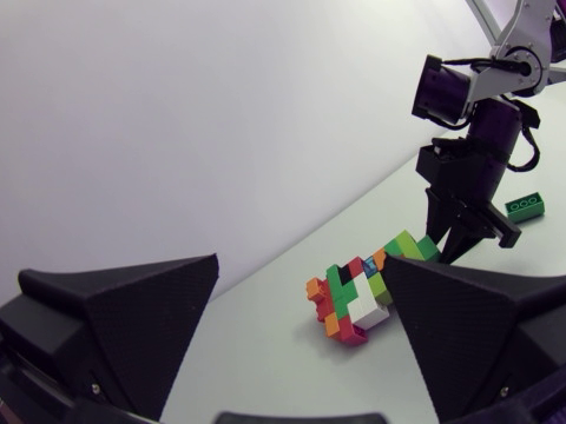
How much depth separates the surface at 333,346 from the surface at 181,22? A rough figure will do. Say it as you would aloud.
two hundred thirty-eight millimetres
How far is the surface at 274,282 from me, looking through this camera? A rough figure will do. Say it as you would aloud.
six hundred seven millimetres
What's the straight distance from the surface at 119,181 over to the surface at 145,210? A rough figure will do. Say it as you would aloud.
one hundred four millimetres
So how far away from us is the surface at 119,181 in this picture? A rough figure will do. Say it as you would aloud.
six hundred five millimetres
Kindly provide the distance between the surface at 333,346 and the surface at 289,214. A rough figure will do. Say it as you would aloud.
four hundred forty-two millimetres
